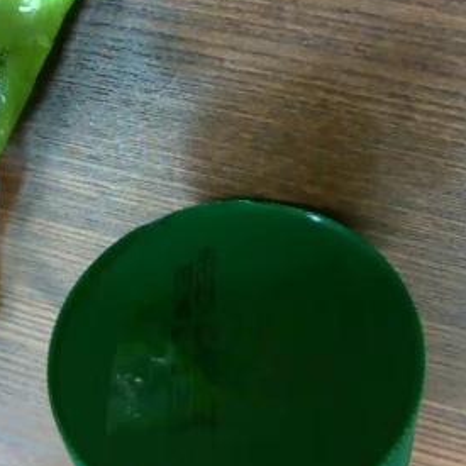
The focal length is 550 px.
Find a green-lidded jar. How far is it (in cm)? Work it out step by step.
Position in the image: (238, 348)
Endpoints: (53, 338), (421, 338)
Span in pixels = 421 - 53 = 368 px
True span ~ 6.6 cm
Distance from the camera = focal length * true span / span in pixels = 550 * 6.6 / 368 = 9.9 cm
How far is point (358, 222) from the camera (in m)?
0.119
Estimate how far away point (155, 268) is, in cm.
10.9
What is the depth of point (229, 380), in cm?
9.3
